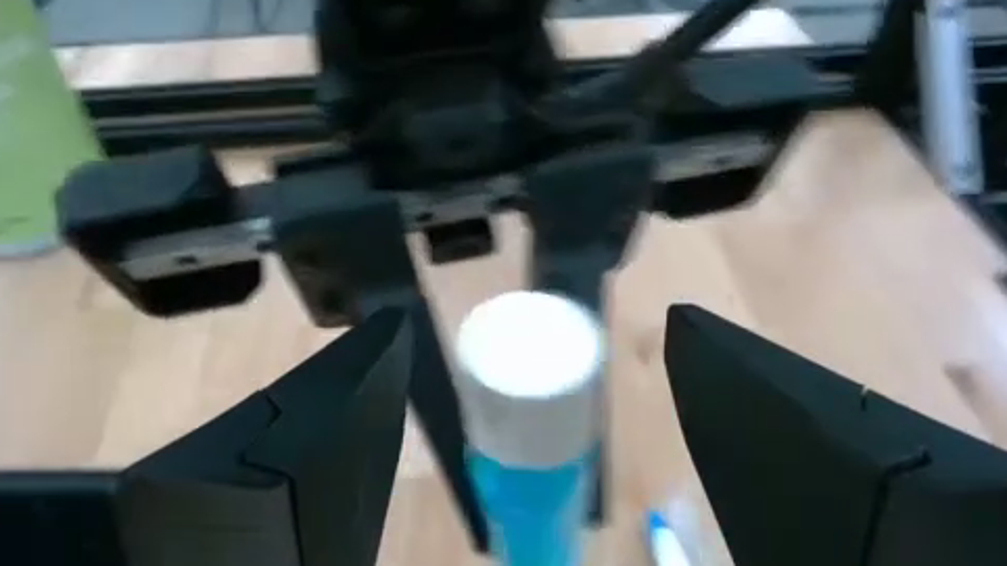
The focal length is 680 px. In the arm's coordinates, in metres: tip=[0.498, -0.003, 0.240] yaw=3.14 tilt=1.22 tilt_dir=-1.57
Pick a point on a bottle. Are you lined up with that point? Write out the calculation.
Bottle: pixel (531, 402)
Where the gripper would land if it went straight down: (534, 327)
Gap right in the picture ≈ -0.001 m
Gap up in the picture ≈ -0.018 m
Picture right, in the arm's axes = (cos(yaw), sin(yaw)) = (cos(3.14), sin(3.14)) = (-1.000, 0.002)
Picture up, in the arm's axes = (-sin(yaw), cos(yaw)) = (-0.002, -1.000)
Move = gap right × picture right + gap up × picture up = -0.001 × (-1.000, 0.002) + (-0.018) × (-0.002, -1.000) = (0.001, 0.018) m
Goal = tip + move = (0.498, -0.003) + (0.001, 0.018) = (0.499, 0.015) m
Distance to move = √(0.001² + 0.018²) = 0.018 m
Lined up (within 0.02 m)? 0.018 < 0.02, so yes
